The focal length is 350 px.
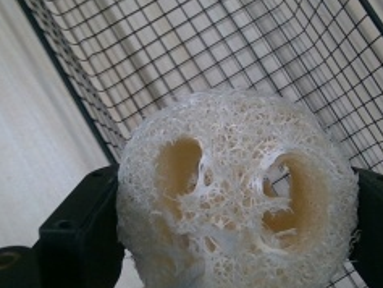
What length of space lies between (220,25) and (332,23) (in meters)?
0.079

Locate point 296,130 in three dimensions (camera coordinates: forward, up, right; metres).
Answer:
(0.081, 0.003, 0.025)

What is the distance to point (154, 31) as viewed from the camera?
256 millimetres

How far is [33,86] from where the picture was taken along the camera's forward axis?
0.254 m

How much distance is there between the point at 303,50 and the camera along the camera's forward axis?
249mm

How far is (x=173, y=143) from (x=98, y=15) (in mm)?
208

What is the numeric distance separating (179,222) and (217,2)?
0.699ft

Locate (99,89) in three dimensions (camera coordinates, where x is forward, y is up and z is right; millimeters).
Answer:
(252, 38, -65)

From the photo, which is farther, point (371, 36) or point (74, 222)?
point (371, 36)

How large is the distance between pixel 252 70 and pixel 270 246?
0.187 meters

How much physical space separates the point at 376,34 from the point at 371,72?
26 mm

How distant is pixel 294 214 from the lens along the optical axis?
8.3 cm

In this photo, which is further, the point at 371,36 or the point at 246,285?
the point at 371,36

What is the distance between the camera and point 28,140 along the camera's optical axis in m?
0.249

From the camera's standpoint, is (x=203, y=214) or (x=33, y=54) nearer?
(x=203, y=214)

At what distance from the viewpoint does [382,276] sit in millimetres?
76

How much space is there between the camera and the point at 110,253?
0.082 m

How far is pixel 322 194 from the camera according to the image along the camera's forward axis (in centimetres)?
8.0

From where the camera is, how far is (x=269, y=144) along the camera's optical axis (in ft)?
0.264

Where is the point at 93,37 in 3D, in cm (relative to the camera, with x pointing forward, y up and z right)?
(25.7, 7.6, -7.0)

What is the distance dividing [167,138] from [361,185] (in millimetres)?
49
